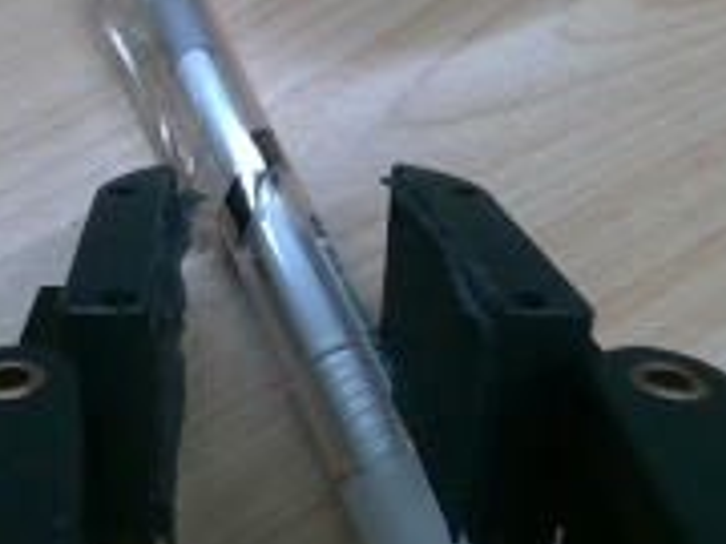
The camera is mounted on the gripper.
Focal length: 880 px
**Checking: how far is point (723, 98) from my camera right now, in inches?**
About 5.4 inches

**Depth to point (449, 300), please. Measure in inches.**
About 3.2 inches

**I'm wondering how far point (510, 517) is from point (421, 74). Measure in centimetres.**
About 7.0 centimetres

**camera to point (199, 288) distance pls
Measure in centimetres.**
About 9.7 centimetres

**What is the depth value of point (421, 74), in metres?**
About 0.130 metres

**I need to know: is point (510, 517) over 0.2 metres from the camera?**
No

